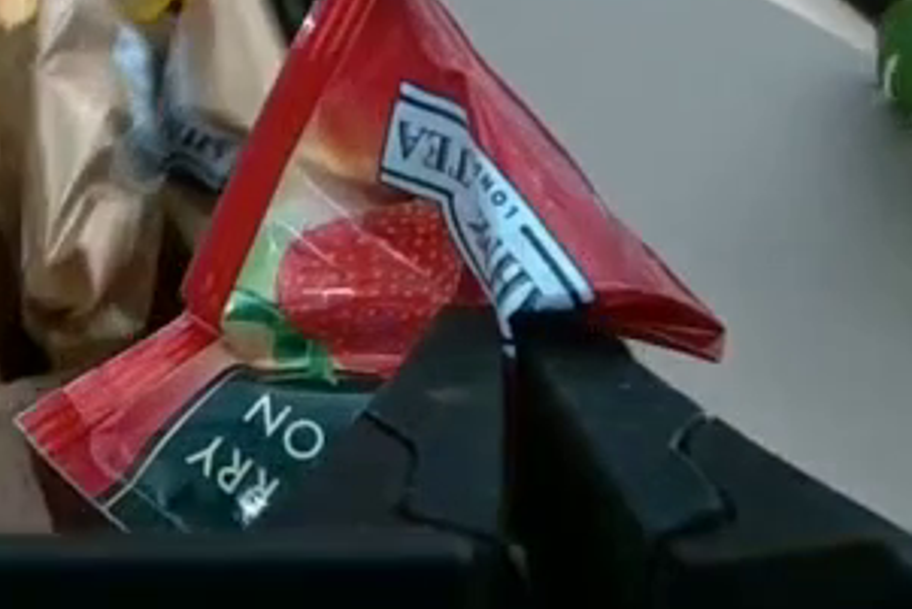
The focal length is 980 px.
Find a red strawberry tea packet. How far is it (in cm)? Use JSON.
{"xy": [410, 204], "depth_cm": 10.4}
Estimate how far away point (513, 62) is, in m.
0.323
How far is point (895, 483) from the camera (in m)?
0.231
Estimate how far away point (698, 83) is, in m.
0.352
